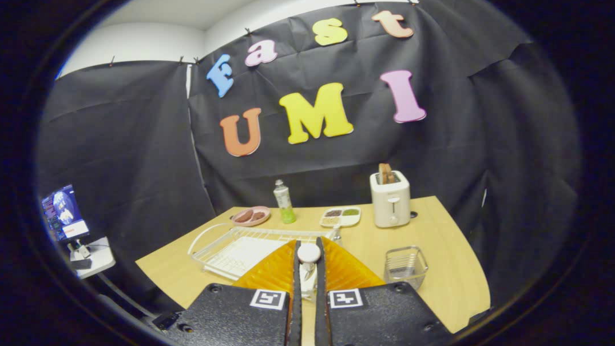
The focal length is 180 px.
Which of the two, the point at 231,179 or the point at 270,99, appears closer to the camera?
the point at 270,99

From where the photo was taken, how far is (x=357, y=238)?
52.3 centimetres

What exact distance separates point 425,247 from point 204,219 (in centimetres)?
125.4

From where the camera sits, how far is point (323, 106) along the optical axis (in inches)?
31.97

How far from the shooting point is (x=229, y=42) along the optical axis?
860 millimetres

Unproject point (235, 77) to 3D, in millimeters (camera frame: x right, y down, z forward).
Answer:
(-430, -646, 892)

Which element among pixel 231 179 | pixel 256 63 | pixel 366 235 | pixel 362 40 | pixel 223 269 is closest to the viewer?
pixel 223 269

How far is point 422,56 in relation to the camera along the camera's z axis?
1.853 feet

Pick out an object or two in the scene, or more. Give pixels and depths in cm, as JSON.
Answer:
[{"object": "dish rack", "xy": [237, 250], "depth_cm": 53.6}, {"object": "white-ended spoon", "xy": [308, 263], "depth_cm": 10.3}, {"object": "bench", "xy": [448, 243], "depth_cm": 33.5}]

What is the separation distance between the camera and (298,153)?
0.910 meters

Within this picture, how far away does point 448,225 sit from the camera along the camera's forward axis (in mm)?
421

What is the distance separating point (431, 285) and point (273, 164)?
90.2 cm

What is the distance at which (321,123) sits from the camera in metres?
0.837

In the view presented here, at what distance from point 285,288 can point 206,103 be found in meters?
1.271

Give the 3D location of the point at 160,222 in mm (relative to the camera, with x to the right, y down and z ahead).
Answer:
(-870, 346, 782)

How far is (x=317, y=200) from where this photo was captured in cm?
94.1

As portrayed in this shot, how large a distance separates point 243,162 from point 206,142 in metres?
0.323

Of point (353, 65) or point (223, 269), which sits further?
point (353, 65)
